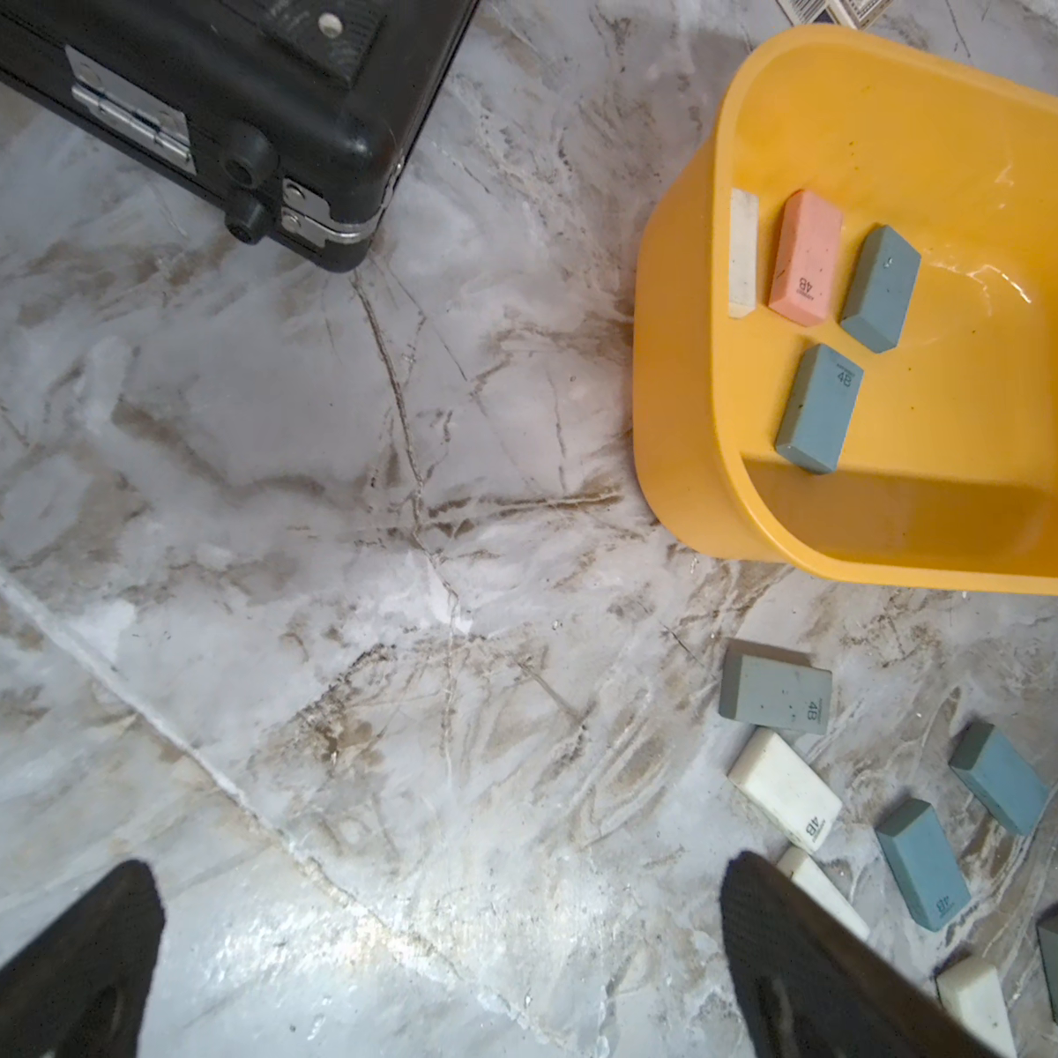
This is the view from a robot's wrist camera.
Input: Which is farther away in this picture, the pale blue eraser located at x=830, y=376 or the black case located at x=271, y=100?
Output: The pale blue eraser.
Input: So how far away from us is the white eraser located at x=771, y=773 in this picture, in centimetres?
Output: Roughly 23.1cm.
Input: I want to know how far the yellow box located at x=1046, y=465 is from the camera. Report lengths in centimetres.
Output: Roughly 27.8cm.
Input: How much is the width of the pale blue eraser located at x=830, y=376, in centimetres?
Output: Roughly 2.7cm.
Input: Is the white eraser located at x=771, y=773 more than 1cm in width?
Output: Yes.
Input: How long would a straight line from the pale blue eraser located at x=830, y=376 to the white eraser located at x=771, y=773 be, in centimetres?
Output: Roughly 15.0cm.
